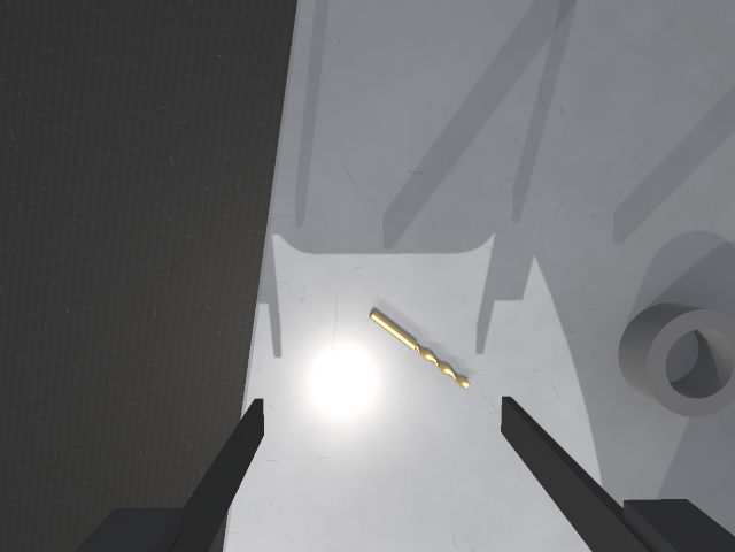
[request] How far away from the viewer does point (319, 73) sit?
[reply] 17.9 centimetres
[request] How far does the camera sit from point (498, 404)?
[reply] 19.8 centimetres
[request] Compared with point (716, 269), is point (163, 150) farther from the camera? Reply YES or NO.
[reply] YES
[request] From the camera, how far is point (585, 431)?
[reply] 20.2 centimetres
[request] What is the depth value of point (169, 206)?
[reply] 100.7 centimetres
